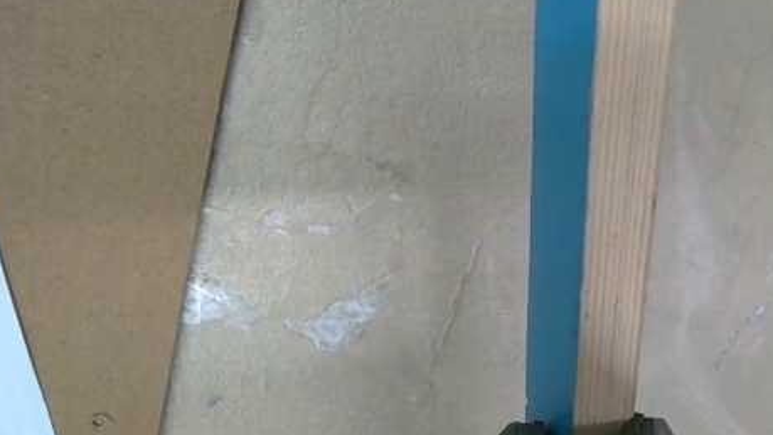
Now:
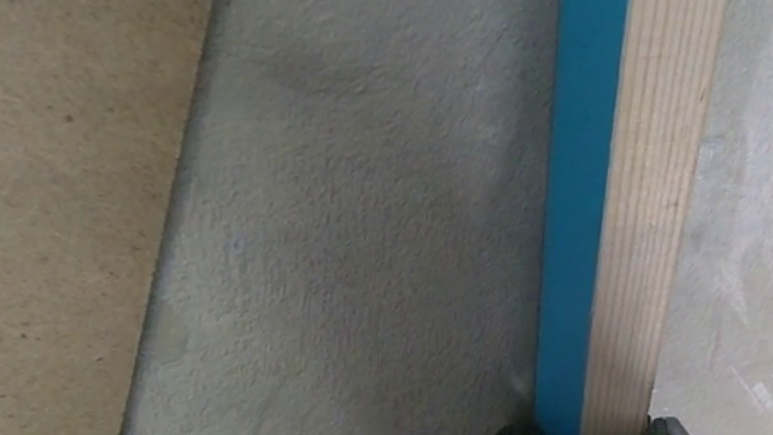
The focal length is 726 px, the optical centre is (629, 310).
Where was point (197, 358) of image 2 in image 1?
[272, 40]
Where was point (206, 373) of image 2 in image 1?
[277, 54]
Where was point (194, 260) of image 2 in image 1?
out of view
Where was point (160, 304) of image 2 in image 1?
out of view
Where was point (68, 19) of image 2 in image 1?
out of view
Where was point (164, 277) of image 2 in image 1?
out of view
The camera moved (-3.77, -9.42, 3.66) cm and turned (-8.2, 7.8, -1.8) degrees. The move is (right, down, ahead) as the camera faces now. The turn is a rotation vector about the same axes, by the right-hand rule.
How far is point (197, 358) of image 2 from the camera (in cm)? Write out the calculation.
In image 1: (272, 40)
Lens distortion: small
Without the rotation = (272, 40) rotated by (8.2, -7.8, 1.8) degrees = (119, -131)
Disparity in y = -131 - 358 = -489 px
Pixels from centre = -131 - 310 = -441 px
Depth = (focal length × move down - pixels from centre × move ahead) / disparity = (726 × (-9.42) - (-441) × 3.66) / (-489) = (-6838.92 - (-1614.06)) / (-489) = -5224.86 / (-489) = 10.7 cm
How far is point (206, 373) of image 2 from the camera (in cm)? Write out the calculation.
In image 1: (277, 54)
Lens distortion: small
Without the rotation = (277, 54) rotated by (8.2, -7.8, 1.8) degrees = (126, -113)
Disparity in y = -113 - 373 = -486 px
Pixels from centre = -113 - 310 = -423 px
Depth = (focal length × move down - pixels from centre × move ahead) / disparity = (726 × (-9.42) - (-423) × 3.66) / (-486) = (-6838.92 - (-1548.18)) / (-486) = -5290.74 / (-486) = 10.9 cm
